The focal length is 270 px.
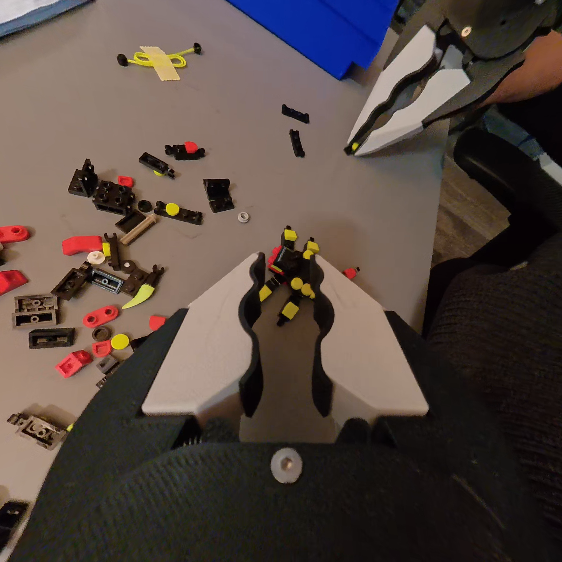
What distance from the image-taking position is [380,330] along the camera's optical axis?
0.085 metres

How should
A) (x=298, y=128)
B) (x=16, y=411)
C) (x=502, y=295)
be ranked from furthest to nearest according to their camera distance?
(x=298, y=128), (x=502, y=295), (x=16, y=411)

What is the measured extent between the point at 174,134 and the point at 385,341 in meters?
0.209

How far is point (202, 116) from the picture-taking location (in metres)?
0.219

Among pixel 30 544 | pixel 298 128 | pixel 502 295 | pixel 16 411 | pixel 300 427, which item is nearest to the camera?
pixel 30 544

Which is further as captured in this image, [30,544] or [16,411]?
[16,411]

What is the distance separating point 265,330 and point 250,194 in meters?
0.107

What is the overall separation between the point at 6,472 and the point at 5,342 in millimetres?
55

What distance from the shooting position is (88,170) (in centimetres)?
15.9

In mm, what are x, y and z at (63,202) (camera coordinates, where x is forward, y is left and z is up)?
(160, 124, 45)

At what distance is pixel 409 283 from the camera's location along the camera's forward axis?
0.241 m

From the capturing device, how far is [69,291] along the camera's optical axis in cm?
14.0

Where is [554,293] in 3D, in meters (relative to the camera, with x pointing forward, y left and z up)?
(0.170, -0.183, -0.009)

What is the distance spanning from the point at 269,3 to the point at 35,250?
1.028 feet

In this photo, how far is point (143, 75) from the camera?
0.212 m

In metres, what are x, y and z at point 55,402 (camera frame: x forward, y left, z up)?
(0.129, 0.104, -0.057)

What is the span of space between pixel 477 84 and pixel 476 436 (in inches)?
10.32

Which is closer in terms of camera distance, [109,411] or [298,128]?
[109,411]

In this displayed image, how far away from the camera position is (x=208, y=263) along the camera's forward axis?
0.586ft

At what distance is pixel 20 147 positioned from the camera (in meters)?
0.162

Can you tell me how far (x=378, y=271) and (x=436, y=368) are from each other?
170 millimetres

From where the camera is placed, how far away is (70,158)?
17.0 centimetres

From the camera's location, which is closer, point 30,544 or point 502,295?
point 30,544
